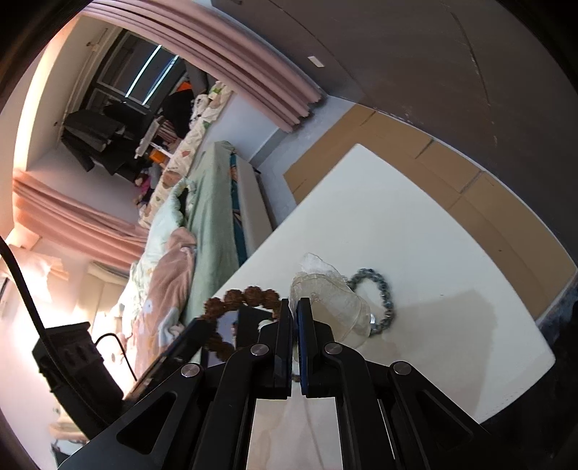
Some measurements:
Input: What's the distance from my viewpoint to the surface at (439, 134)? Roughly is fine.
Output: 24 inches
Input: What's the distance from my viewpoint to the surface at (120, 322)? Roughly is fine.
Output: 48 inches
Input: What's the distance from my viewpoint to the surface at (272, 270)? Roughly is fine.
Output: 14 inches
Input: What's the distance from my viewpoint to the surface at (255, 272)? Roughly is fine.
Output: 15 inches
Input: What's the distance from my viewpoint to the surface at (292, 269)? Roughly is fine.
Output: 12 inches
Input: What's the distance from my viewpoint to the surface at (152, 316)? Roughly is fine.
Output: 22 inches
